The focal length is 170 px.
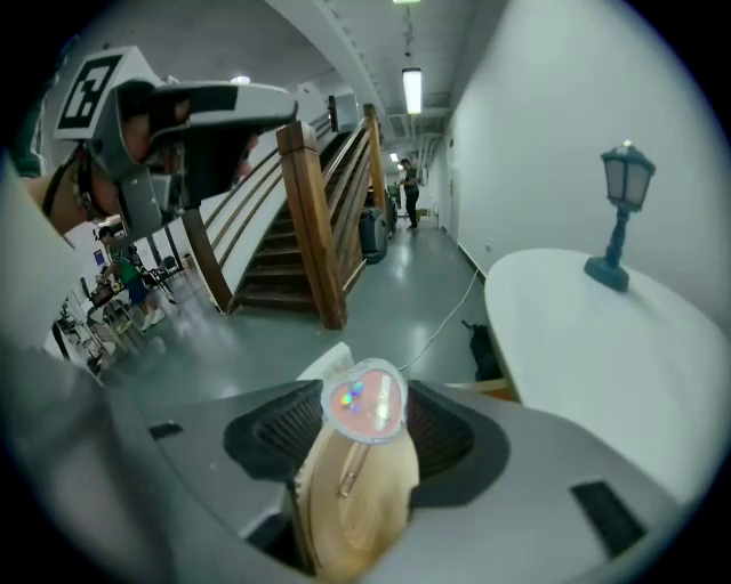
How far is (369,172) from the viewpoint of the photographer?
88.01 inches

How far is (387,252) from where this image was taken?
8.814 feet

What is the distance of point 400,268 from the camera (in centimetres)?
209.8

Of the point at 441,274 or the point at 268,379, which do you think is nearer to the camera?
the point at 268,379

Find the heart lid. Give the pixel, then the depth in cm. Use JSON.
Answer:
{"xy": [362, 404], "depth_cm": 9.4}

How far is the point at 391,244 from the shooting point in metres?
3.035

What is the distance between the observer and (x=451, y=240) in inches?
119.37

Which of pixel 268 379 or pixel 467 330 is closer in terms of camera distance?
pixel 268 379

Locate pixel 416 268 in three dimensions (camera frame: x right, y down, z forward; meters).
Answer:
(0.599, -0.326, 2.063)

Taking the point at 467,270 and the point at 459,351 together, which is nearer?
the point at 459,351

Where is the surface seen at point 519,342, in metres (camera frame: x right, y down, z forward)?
(0.095, 0.030, 0.086)

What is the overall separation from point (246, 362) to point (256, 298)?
0.726 metres

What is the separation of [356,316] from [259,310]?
1.050 meters

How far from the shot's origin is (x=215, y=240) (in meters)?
1.455

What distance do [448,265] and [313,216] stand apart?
1778 mm

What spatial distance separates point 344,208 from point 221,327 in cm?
168.3

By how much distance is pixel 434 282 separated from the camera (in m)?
1.725

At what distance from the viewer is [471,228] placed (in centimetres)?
188.6
